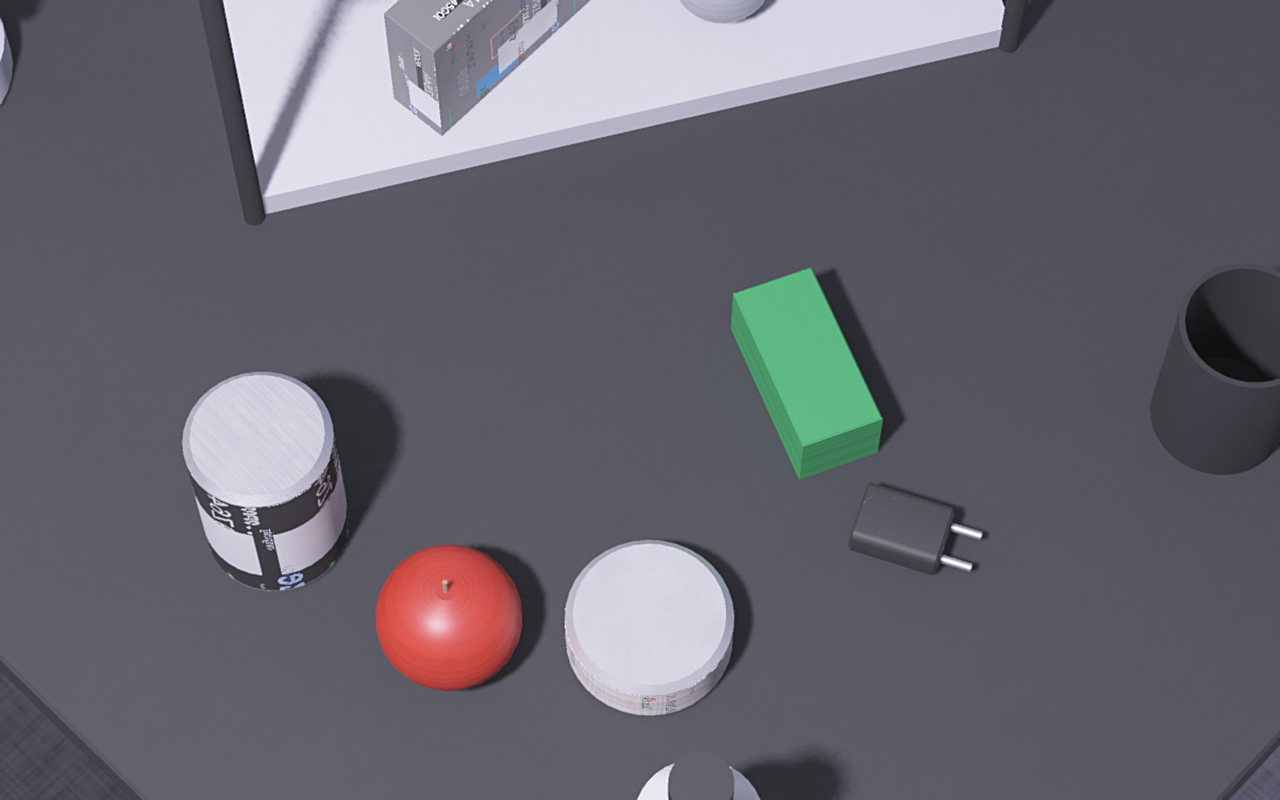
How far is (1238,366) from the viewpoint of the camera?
1.710 metres

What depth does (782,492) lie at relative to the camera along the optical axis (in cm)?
167.9

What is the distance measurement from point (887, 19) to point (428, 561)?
431mm

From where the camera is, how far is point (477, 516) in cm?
167.2

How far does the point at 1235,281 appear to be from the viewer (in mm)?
1639

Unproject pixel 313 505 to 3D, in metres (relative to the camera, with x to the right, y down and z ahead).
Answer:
(-0.161, 0.052, 1.582)

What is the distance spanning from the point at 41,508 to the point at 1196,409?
1.967 ft

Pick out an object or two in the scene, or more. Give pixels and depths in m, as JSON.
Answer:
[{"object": "can", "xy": [267, 480], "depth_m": 1.559}, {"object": "plug", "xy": [905, 530], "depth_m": 1.647}]

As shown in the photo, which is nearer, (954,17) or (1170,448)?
(1170,448)

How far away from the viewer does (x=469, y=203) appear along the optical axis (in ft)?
5.769

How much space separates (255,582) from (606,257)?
0.267 meters

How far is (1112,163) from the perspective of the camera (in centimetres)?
177.1

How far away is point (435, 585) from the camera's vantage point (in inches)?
62.24

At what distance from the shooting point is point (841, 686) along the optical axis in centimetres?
163.0

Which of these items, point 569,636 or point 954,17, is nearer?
point 569,636

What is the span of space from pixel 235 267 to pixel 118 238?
0.220 ft

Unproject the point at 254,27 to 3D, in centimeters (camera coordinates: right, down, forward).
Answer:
(-21.5, -20.8, 178.9)
